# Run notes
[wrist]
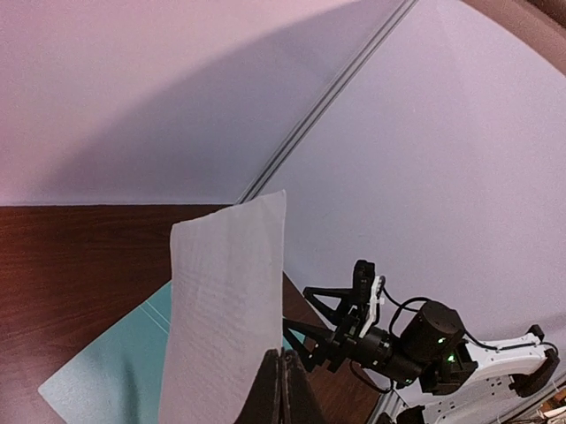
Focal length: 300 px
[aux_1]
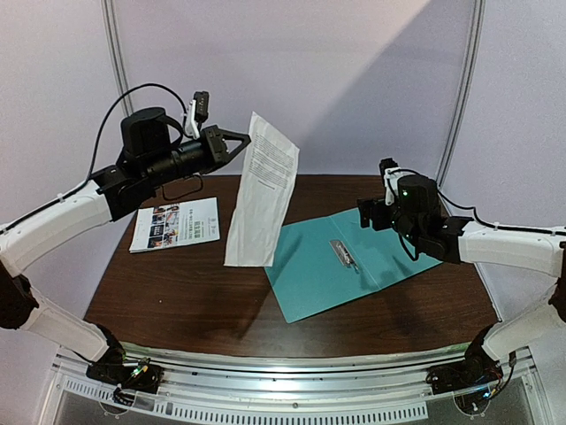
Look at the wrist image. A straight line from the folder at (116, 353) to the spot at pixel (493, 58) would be one hundred centimetres long.
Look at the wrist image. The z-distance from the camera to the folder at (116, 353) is thirty-seven centimetres.
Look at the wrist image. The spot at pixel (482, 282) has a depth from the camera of sixty centimetres.
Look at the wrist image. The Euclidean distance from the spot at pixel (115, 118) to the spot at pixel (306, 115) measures fifty-four centimetres.
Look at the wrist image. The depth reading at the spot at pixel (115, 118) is forty-six centimetres.
